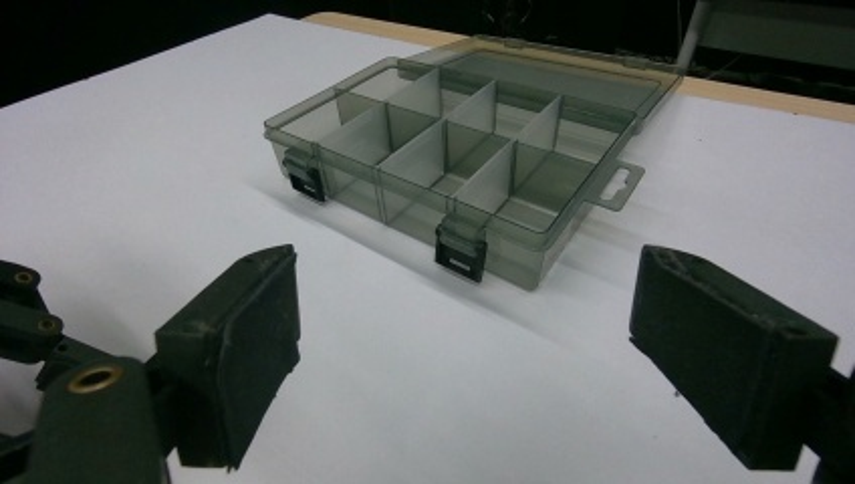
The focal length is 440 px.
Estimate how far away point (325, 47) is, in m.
0.487
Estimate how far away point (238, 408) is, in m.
0.068
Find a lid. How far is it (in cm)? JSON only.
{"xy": [624, 83], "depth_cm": 37.7}
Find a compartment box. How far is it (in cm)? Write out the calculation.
Location: (460, 142)
Opposite edges: (266, 127), (635, 181)
Size in pixels = sqrt((635 - 266)^2 + (181 - 127)^2) = 373 px
Physical size ≈ 21.7 cm
Distance from the camera = focal length * physical size / size in pixels = 440 * 21.7 / 373 = 25.6 cm
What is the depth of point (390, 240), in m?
0.253
